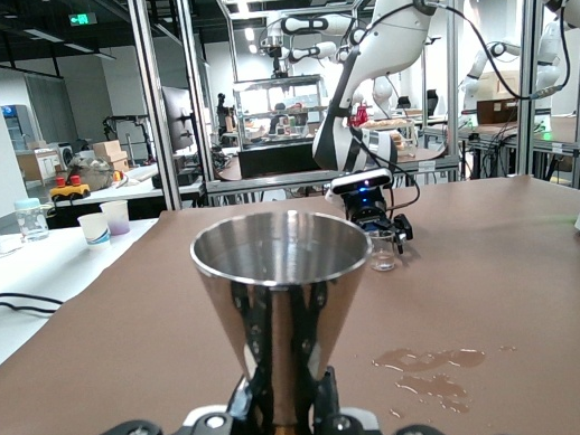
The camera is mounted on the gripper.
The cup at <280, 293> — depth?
9.8 cm, roughly.
